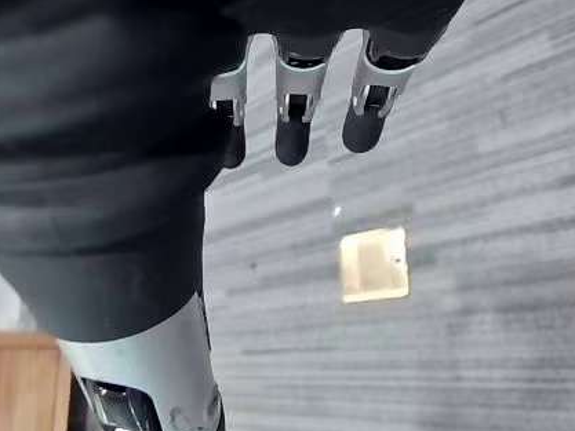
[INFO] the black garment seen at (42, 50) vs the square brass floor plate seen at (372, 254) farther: square brass floor plate
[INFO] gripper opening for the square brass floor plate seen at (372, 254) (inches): 4
